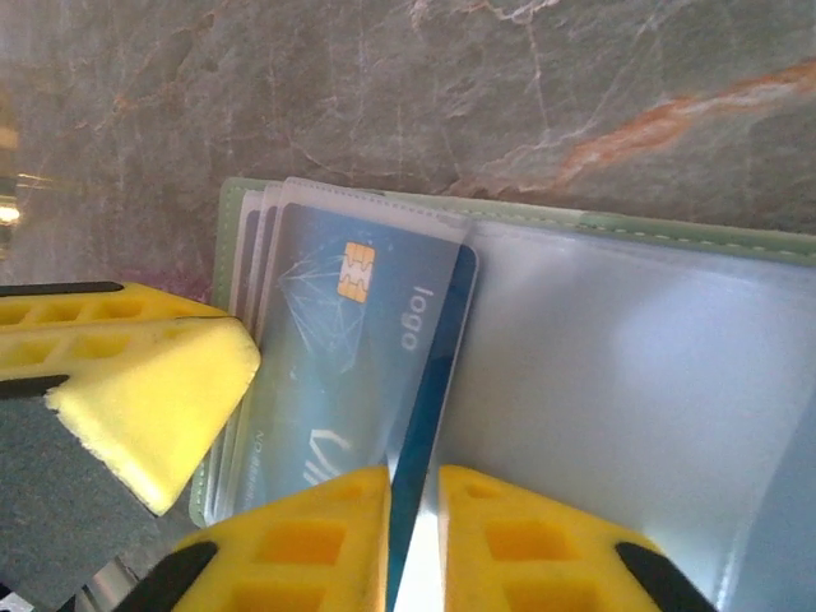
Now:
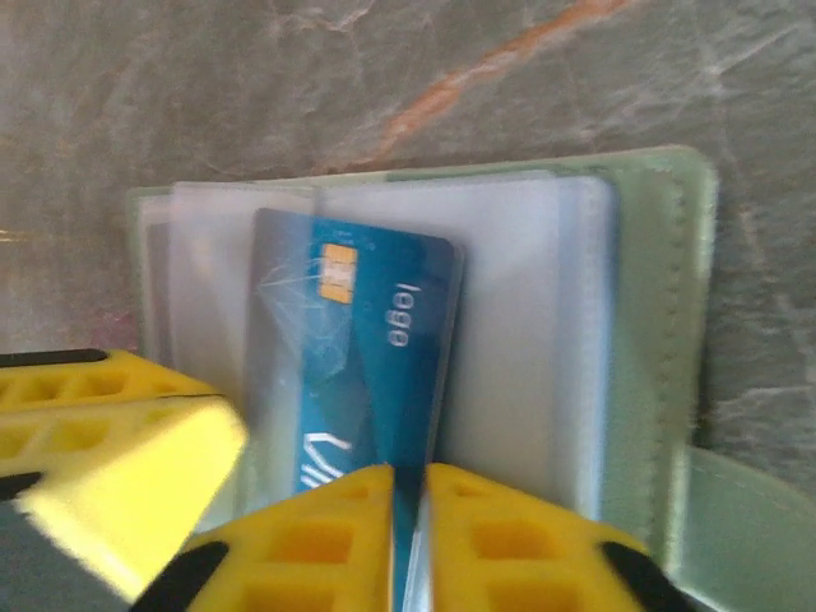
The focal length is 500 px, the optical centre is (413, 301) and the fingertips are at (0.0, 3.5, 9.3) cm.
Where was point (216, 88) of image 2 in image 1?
[327, 68]
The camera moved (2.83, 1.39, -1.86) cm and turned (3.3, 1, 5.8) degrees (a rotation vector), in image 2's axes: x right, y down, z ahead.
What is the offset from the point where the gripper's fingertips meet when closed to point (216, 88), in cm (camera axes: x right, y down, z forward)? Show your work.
Match in image 1: (327, 68)
Lens distortion: small
Without the rotation = (327, 68) rotated by (-3.3, -1, -5.8) degrees = (299, 111)
Parallax in x = 299 - 216 = 83 px
Pixels from centre = 299 - 413 = -114 px
Depth = (focal length * move right - pixels from centre * move ahead) / parallax = (500 * 2.83 - (-114) * (-1.86)) / 83 = (1415 - 212.04) / 83 = 1202.96 / 83 = 14.5 cm
Right of the camera = (x - centre x) * depth / focal length = (216 - 413) * 14.5 / 500 = -5.7 cm
Down from the camera = (y - centre y) * depth / focal length = (88 - 301) * 14.5 / 500 = -6.2 cm
Offset = (right, down, depth) - fingertips = (-5.7, -6.2, 14.5) - (0.0, 3.5, 9.3) = (-5.7, -9.7, 5.2) cm
Would closing now pinch that exact spot? no
